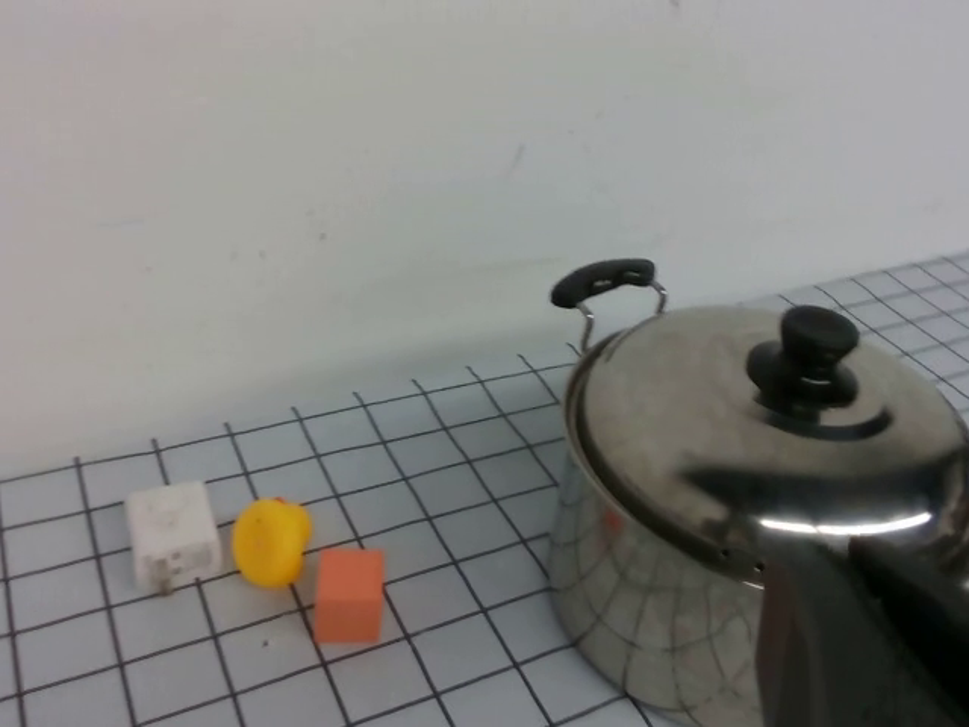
Can I get the width of the black knob at pixel (819, 336) (centimeters)? Use a full sentence.
From the image, the width of the black knob at pixel (819, 336) is estimated at 3.3 centimeters.
Report the depth value at the black knob at pixel (819, 336). Measure in centimeters. Use a full sentence.
From the viewpoint of this photo, the black knob at pixel (819, 336) is 43.5 centimeters away.
What's the length of the vector from the pot handle at pixel (597, 279) to the white block at pixel (176, 546) (centimeters)? Use a full sentence.
The straight-line distance between the pot handle at pixel (597, 279) and the white block at pixel (176, 546) is 28.7 centimeters.
How much distance separates the camera from the white block (centimeters)? Use a full sentence.
The scene depth at the white block is 51.3 centimeters.
Guess how far the pot handle is from the lens. Measure in centimeters. Use a full sentence.
The pot handle sits 54.9 centimeters from the camera.
